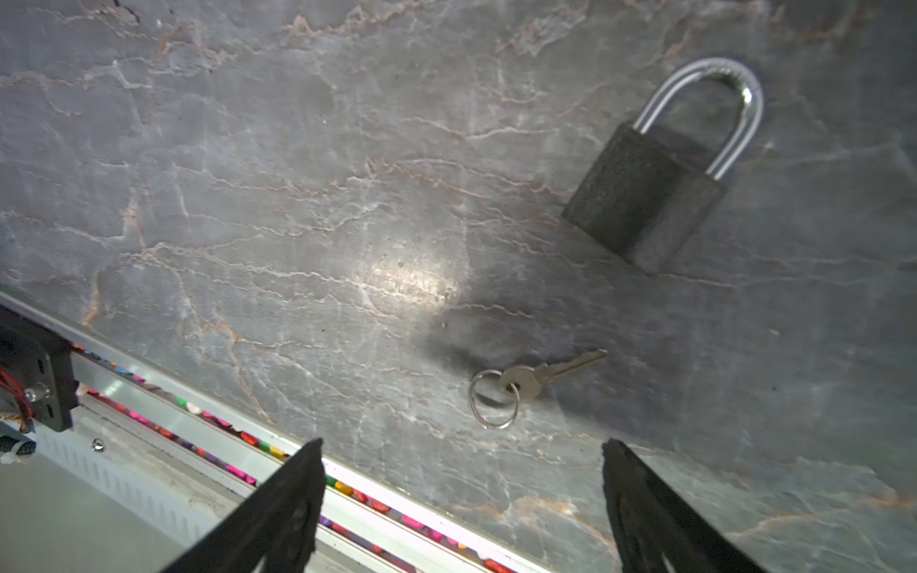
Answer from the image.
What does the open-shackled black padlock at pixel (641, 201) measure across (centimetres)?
about 3 centimetres
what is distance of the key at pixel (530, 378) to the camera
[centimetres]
about 12 centimetres
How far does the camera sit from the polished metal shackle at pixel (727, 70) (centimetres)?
about 8 centimetres
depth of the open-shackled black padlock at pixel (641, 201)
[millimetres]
about 87 millimetres
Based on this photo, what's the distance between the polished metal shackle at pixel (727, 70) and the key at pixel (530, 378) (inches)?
about 4 inches
